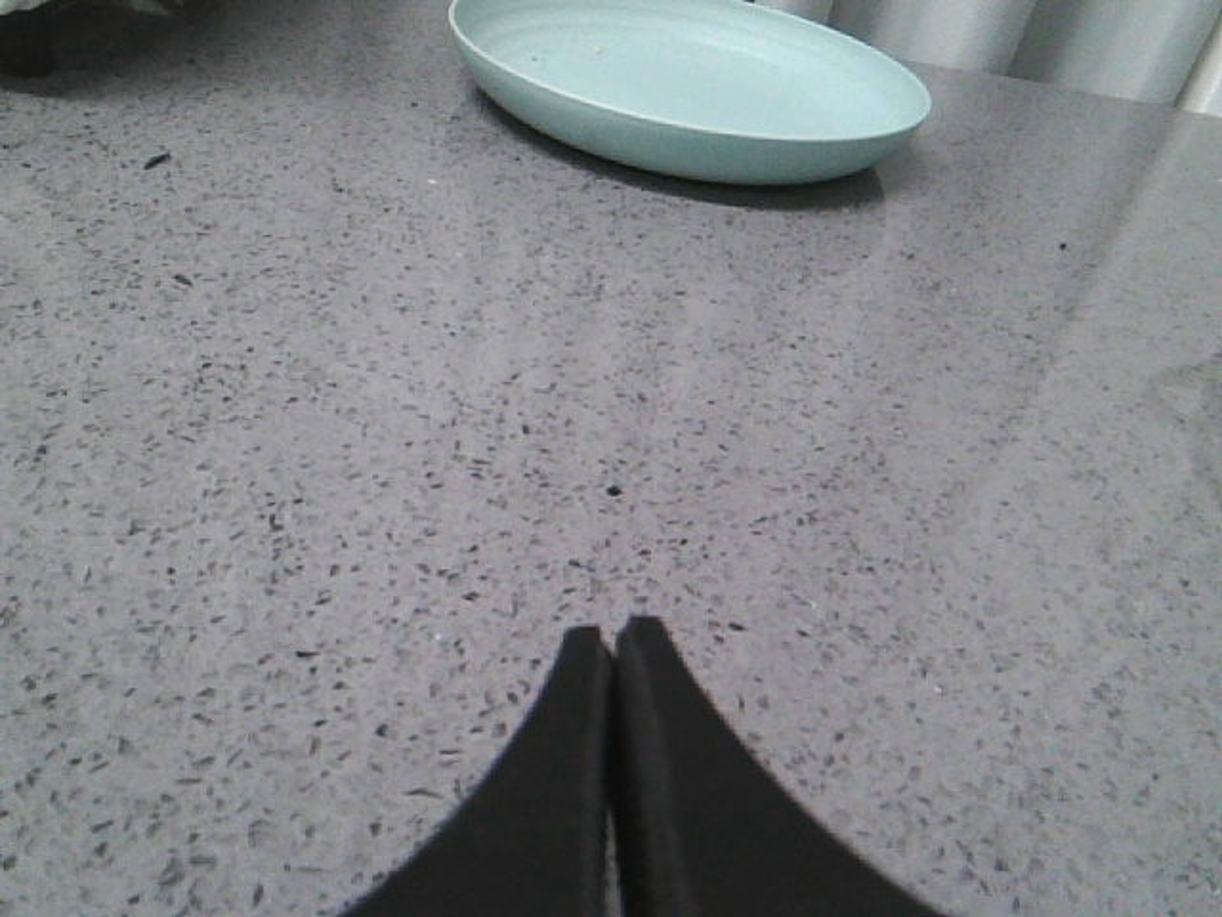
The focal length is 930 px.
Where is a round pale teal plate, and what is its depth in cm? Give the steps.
Pixel: (715, 90)
Edges: (487, 91), (927, 91)
Size in pixels = 927 − 487 = 440 px
Actual size ≈ 18.8 cm
Depth = focal length × actual size ÷ size in pixels = 930 × 18.8 ÷ 440 = 39.7 cm
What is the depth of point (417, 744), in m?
0.15
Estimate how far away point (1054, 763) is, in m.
0.17
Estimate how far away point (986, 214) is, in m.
0.38
